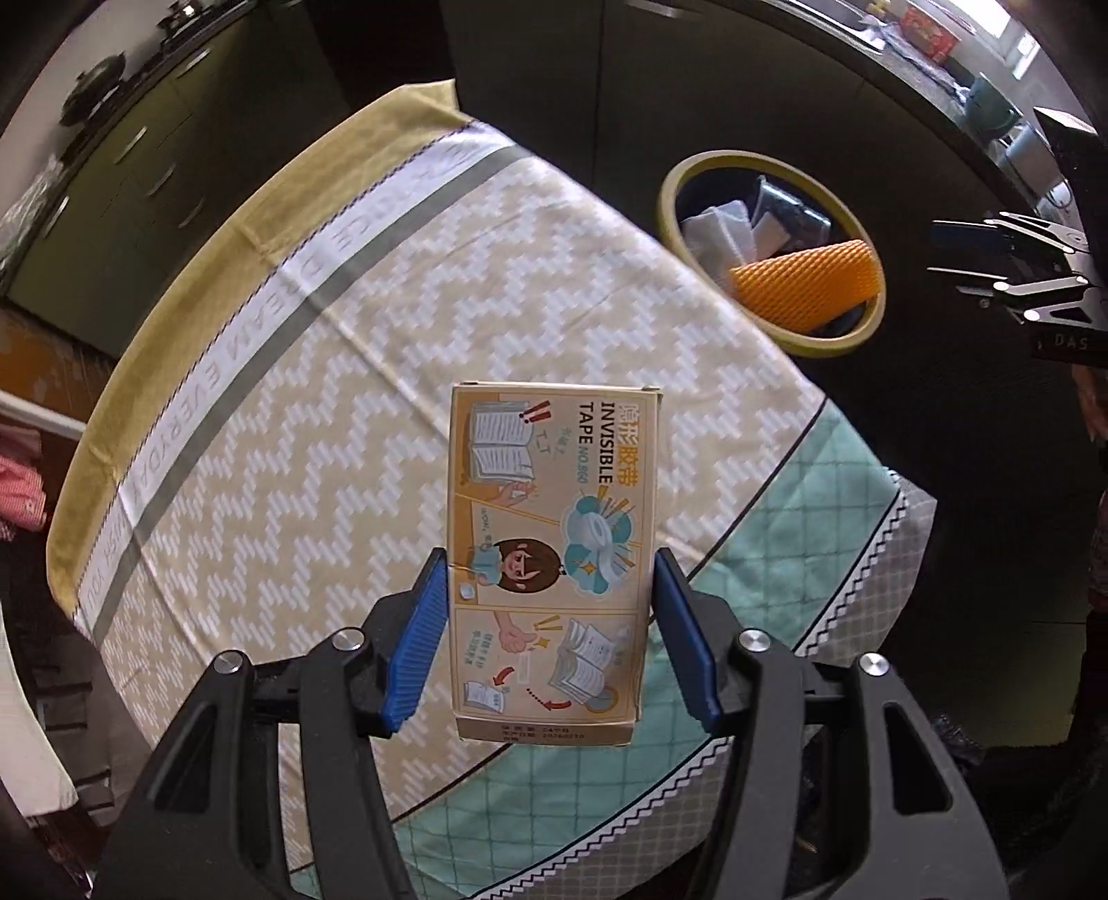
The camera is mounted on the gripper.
[request] How wide should I open the fingers to get around the beige invisible-tape box at (552, 466)? (Unit: cm) Round it.
[reply] 6
[request] Where along the depth axis is the beige invisible-tape box at (552, 466), counting from the camera? (Unit: cm) Round it.
[reply] 11
